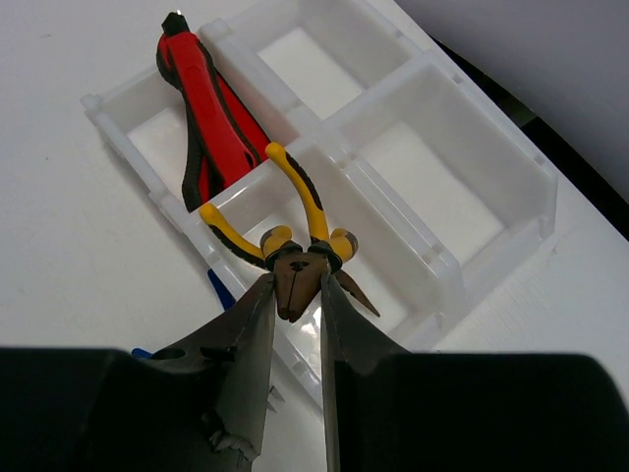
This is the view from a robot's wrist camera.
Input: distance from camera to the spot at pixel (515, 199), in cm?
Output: 32 centimeters
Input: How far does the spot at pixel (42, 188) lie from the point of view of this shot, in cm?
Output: 35 centimeters
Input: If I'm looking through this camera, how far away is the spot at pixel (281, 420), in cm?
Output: 30 centimeters
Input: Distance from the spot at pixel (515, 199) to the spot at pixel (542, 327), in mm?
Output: 113 millimeters
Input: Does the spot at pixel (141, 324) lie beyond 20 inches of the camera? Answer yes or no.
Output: No
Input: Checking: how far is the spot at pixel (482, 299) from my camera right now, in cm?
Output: 30 centimeters
